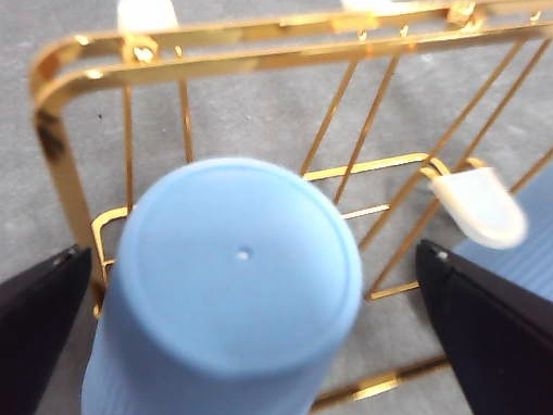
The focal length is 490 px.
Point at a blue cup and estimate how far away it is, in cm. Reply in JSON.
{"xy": [233, 302], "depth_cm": 10.6}
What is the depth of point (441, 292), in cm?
11.7
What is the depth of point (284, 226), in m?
0.120
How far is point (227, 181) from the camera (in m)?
0.126
